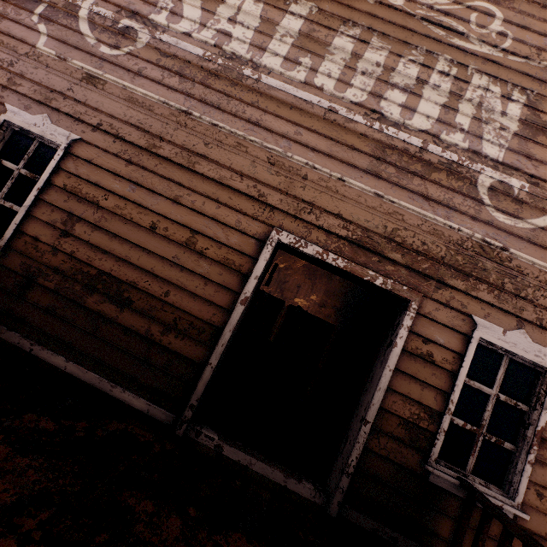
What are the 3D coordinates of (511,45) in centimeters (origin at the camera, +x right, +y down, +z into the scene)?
(303, -290, 348)

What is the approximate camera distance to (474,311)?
2.97 meters

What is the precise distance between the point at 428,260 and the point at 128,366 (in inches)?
137

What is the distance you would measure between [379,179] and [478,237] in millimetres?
1272

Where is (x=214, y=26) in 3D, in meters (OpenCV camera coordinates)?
(-0.76, -3.19, 3.54)

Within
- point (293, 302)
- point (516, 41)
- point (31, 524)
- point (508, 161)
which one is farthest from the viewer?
point (293, 302)

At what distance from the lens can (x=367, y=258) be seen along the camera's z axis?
3.07m

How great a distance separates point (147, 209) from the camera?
3178 mm

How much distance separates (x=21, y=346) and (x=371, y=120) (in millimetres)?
4704

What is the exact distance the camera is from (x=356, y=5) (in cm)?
358

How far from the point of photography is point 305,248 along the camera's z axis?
2.97 m

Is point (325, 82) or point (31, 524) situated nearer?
point (31, 524)

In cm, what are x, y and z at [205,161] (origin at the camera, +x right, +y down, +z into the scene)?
(-81, -134, 326)

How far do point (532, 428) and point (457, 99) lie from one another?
12.4ft

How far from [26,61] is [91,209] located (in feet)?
7.28

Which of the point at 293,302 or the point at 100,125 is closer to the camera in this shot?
the point at 100,125

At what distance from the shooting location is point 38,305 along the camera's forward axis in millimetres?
2996

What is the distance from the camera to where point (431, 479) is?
2.67 m

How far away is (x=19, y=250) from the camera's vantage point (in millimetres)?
3092

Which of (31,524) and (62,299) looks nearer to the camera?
(31,524)

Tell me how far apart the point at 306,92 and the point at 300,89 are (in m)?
0.10

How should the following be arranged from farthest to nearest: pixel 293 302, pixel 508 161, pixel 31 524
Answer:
pixel 293 302 > pixel 508 161 > pixel 31 524

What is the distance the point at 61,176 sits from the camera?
10.6 ft
